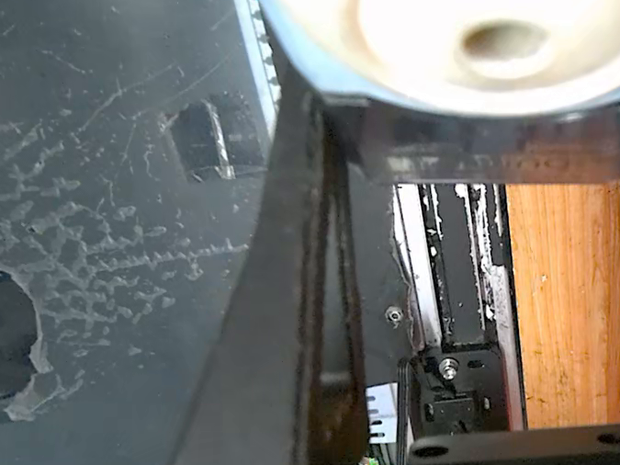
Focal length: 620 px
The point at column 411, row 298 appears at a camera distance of 400 millimetres.
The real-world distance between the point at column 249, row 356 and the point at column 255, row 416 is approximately 8 millimetres.
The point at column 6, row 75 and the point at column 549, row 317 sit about 336 millimetres from each other.
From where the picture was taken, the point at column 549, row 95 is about 72 millimetres away.
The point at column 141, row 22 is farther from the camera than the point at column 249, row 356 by 290 millimetres.
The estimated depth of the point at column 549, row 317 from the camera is 378 millimetres.
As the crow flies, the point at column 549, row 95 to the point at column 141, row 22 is 336 millimetres.
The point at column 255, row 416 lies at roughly 84 millimetres from the camera.
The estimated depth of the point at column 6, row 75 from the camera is 412 millimetres.
